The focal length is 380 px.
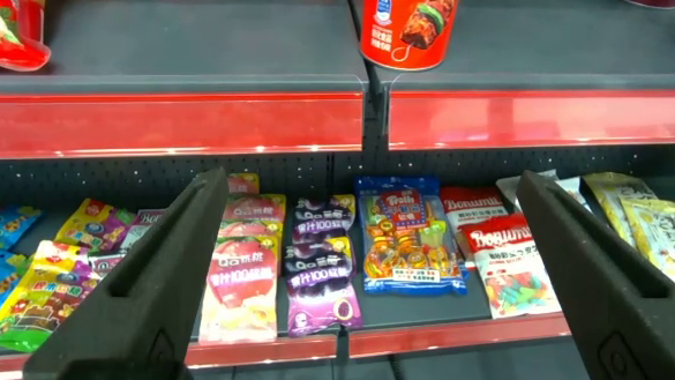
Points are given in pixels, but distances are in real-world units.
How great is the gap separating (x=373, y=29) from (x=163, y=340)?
0.241 m

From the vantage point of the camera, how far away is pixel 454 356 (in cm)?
91.7

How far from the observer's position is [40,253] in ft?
1.959

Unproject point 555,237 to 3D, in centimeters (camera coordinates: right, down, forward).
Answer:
(6.0, 1.3, 10.2)

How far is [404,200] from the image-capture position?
2.233ft

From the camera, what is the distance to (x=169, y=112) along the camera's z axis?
24.4cm

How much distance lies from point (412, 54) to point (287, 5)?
15.4 centimetres

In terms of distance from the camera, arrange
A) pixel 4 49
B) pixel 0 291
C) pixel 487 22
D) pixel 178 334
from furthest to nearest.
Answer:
pixel 0 291 > pixel 487 22 > pixel 4 49 > pixel 178 334

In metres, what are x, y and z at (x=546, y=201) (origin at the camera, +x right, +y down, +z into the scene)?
(0.060, 0.003, 0.106)

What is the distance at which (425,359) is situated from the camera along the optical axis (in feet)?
2.994

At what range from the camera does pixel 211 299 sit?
0.565 metres

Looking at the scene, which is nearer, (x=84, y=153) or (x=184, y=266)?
(x=184, y=266)

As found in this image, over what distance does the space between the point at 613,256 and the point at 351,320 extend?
0.503 meters

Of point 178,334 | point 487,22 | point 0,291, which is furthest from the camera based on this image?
point 0,291

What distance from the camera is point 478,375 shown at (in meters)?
0.903

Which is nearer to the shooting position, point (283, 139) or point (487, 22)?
point (283, 139)

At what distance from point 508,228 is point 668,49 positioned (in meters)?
0.388

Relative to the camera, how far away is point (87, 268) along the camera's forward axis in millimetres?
592

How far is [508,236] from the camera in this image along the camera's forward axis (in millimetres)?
630

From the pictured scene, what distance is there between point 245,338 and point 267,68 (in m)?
0.420

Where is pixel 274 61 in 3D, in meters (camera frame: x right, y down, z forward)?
(-0.045, -0.090, 0.266)

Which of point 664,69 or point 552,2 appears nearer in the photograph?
point 664,69
